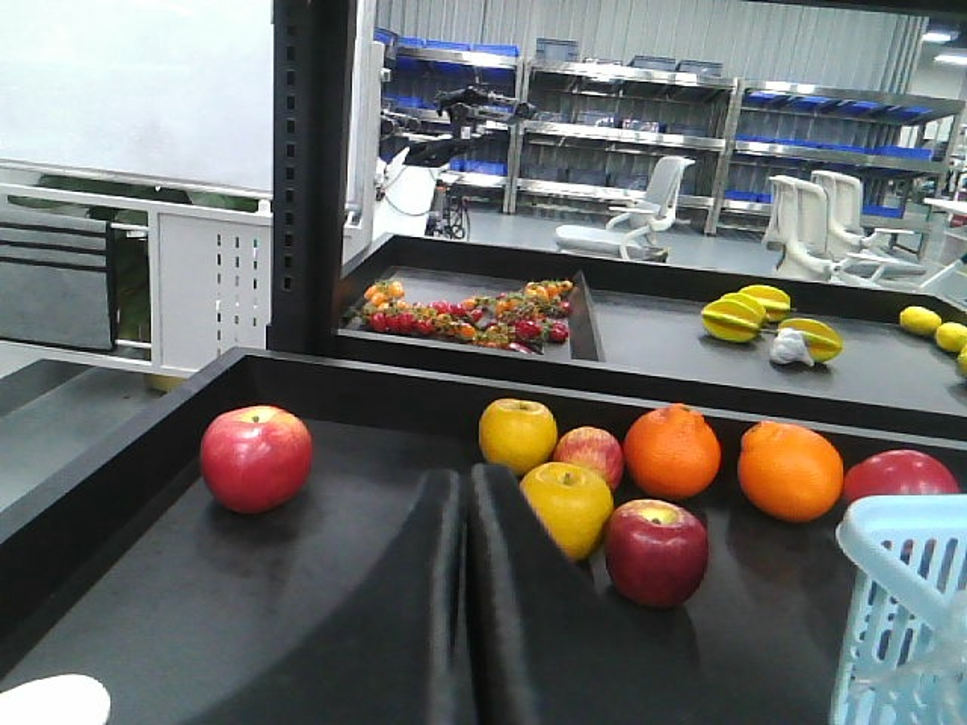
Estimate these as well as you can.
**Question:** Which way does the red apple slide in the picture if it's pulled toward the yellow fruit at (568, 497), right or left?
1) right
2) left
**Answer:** 1)

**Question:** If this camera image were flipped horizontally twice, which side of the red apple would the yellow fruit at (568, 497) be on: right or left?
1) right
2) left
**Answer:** 1)

